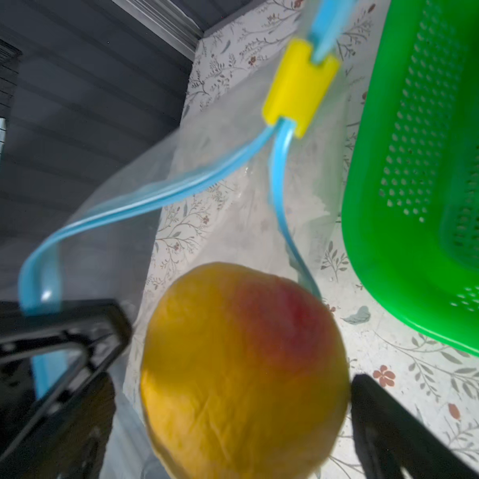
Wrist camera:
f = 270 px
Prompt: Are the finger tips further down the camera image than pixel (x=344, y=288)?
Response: yes

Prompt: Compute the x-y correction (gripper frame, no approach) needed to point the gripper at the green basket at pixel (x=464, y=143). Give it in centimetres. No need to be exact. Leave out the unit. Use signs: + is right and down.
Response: [18, -5]

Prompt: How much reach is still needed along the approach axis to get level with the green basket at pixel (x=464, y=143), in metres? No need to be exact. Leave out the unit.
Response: 0.16

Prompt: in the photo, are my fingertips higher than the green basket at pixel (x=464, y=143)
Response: no

